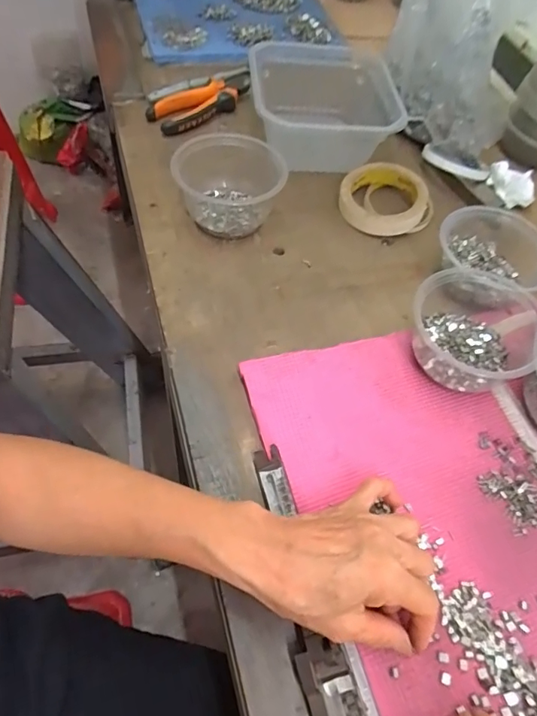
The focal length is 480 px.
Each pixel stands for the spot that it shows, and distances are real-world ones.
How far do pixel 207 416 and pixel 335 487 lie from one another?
0.395ft

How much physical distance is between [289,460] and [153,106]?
0.481 metres

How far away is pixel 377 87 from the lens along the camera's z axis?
0.624 metres

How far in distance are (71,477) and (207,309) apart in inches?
8.42

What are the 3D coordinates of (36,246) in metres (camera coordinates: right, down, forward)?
(-0.321, -0.154, 0.667)

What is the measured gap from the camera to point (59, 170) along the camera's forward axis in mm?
1494

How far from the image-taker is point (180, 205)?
0.531m

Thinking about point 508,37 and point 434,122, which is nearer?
point 434,122

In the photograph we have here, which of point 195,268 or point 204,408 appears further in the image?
point 195,268

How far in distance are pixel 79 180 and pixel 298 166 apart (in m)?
1.153

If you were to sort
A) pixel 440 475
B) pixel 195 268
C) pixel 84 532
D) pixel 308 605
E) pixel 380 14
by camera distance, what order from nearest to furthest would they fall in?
pixel 308 605 → pixel 84 532 → pixel 440 475 → pixel 195 268 → pixel 380 14

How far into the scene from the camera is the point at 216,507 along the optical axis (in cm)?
31.2

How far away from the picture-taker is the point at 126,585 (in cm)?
94.2

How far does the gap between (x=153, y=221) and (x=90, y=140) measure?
3.737ft

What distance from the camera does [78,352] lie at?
1022 millimetres

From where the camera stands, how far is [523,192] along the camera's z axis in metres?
0.589

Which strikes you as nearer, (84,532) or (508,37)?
(84,532)

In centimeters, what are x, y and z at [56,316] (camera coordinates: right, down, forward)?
(-36.7, -7.2, 83.5)

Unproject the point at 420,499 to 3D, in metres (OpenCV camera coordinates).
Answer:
(0.121, 0.113, 0.385)

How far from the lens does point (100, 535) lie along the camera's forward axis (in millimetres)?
309

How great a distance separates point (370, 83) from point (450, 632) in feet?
2.013

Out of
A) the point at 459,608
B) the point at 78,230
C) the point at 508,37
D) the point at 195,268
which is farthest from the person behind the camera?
the point at 78,230

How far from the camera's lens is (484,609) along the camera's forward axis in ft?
1.126
